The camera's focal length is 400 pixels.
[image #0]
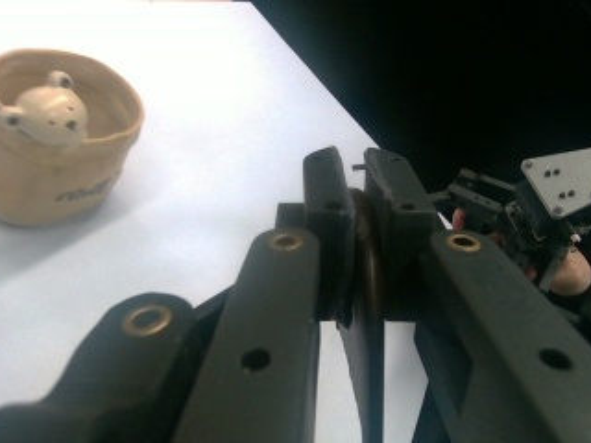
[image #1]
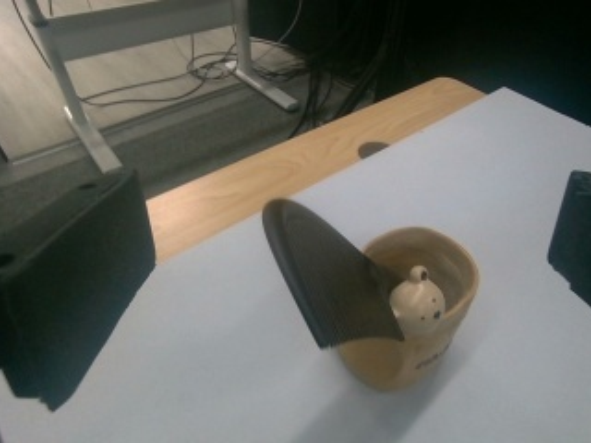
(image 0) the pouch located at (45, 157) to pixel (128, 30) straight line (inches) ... 10.0
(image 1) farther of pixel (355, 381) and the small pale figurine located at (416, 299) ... pixel (355, 381)
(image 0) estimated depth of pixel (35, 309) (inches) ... 9.2
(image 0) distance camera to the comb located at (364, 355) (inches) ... 3.6
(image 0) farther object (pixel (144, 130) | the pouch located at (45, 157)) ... pixel (144, 130)
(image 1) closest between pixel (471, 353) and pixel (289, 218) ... pixel (289, 218)
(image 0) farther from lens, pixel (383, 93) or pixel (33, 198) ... pixel (383, 93)
